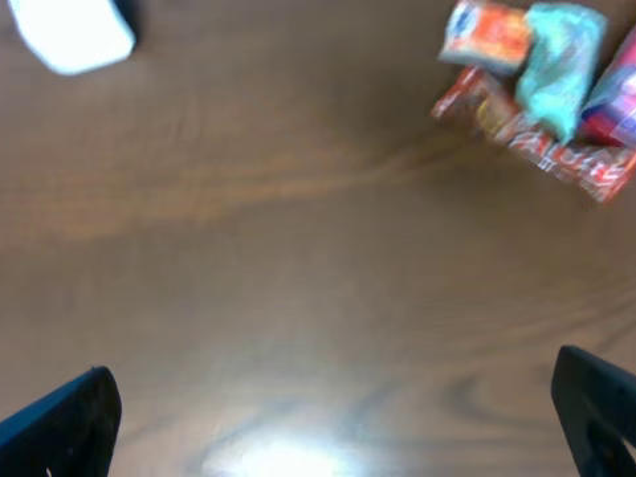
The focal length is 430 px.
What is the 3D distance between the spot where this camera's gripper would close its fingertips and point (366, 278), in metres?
0.296

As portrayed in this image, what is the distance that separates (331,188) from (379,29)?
17.4 centimetres

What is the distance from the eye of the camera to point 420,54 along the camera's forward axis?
423 mm

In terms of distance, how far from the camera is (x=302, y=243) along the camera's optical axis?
40.0 centimetres

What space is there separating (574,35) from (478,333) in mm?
274

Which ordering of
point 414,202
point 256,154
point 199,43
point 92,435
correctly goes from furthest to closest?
point 199,43 → point 256,154 → point 414,202 → point 92,435

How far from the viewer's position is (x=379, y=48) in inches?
16.89

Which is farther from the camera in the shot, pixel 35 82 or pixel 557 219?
pixel 35 82

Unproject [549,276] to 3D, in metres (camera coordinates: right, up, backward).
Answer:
(0.201, -0.033, -0.370)

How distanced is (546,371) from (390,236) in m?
0.173

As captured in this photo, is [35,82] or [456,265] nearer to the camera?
[456,265]

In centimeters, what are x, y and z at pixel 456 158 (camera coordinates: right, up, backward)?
(13.0, 7.5, -39.9)

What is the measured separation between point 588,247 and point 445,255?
0.405 ft

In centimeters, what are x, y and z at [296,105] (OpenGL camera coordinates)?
(-2.1, 13.2, -42.7)

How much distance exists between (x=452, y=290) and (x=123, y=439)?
32.2 cm

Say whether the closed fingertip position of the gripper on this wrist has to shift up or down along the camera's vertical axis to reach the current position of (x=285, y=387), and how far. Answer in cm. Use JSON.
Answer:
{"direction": "down", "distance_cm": 9.6}

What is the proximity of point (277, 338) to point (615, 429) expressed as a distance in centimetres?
32.9

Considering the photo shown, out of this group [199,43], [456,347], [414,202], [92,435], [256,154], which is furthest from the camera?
[199,43]

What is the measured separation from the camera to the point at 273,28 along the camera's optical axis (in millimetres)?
447

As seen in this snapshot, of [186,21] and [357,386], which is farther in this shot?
[186,21]

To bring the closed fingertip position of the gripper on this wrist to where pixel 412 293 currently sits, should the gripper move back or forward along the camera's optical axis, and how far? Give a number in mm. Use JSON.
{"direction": "forward", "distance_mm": 286}

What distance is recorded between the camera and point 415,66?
0.421 meters

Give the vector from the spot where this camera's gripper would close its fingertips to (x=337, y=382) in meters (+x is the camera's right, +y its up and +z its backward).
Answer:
(0.016, -0.091, -0.279)

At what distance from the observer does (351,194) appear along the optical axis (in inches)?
15.91

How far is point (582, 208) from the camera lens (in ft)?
1.238

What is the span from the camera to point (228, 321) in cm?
39.5

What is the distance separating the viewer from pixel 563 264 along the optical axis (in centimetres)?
37.0
